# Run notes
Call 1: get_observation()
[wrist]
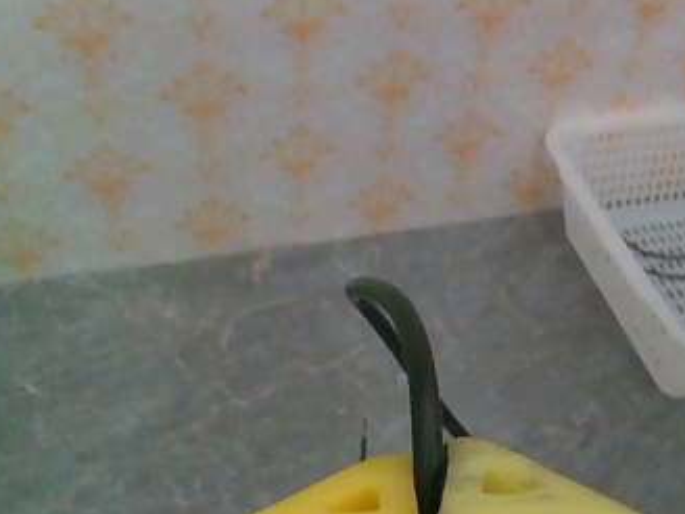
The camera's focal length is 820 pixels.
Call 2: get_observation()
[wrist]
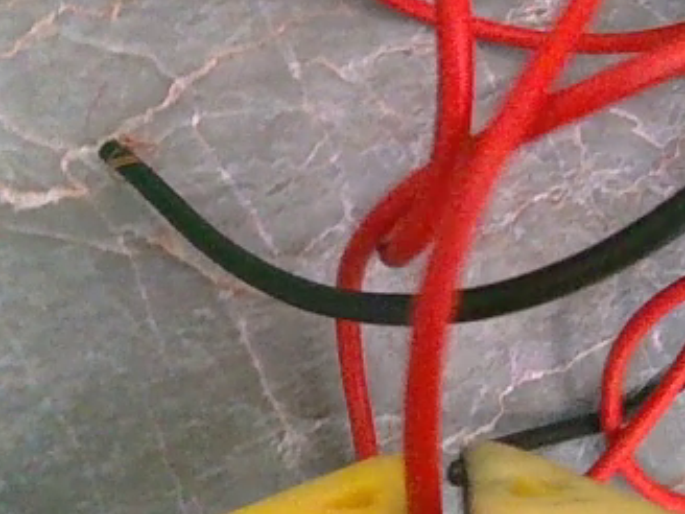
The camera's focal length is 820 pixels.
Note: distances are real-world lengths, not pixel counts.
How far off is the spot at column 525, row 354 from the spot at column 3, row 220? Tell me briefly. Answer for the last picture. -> Estimated: 7.9 centimetres.
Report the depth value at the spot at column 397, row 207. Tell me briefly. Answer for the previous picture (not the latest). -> 71.7 centimetres or so.
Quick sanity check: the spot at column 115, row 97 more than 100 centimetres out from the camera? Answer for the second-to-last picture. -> No
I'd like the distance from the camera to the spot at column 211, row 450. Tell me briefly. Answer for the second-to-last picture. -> About 57.9 centimetres.
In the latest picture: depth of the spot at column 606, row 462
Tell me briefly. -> About 13.2 centimetres.
